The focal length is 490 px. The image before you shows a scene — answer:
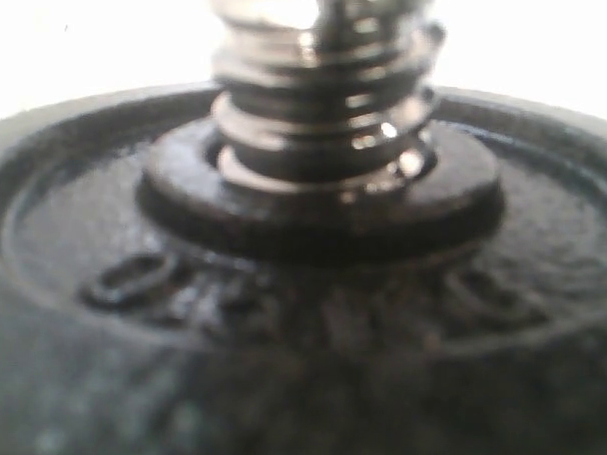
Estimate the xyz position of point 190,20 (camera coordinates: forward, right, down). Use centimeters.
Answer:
(30.8, -7.2, -13.2)

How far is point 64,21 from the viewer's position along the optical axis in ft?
1.06

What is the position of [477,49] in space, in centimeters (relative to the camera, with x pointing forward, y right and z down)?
(27.3, 9.8, -10.0)

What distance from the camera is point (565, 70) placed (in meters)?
0.26

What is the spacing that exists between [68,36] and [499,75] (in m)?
0.27

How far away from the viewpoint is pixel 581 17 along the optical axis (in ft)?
0.88

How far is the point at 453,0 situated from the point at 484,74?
0.05m

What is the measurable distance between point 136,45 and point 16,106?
0.09 m

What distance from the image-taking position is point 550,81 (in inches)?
10.37

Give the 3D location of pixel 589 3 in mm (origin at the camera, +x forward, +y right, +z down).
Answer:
(268, 158, -124)

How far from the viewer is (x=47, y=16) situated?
32.6 cm

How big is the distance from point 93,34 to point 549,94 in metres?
0.28

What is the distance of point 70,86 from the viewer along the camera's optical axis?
1.018 ft

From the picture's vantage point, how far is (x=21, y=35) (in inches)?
12.84

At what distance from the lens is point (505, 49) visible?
0.27 m

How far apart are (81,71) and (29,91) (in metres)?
0.04

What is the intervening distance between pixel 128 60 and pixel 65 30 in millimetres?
53

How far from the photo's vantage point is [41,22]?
1.070 feet
